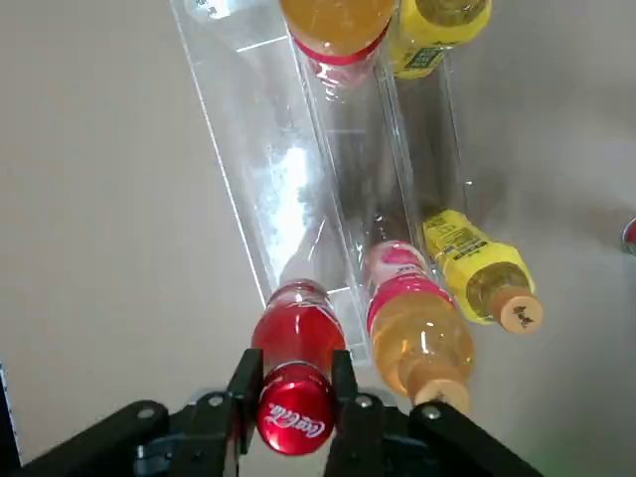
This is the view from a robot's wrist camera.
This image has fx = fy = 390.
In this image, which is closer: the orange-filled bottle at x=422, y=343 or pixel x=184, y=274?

The orange-filled bottle at x=422, y=343.

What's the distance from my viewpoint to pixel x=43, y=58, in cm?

44.9 cm.

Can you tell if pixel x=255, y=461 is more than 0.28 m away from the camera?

Yes.

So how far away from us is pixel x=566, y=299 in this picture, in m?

0.484 m.

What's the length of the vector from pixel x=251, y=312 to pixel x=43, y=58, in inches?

15.5 in.

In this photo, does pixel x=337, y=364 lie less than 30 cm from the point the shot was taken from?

Yes.

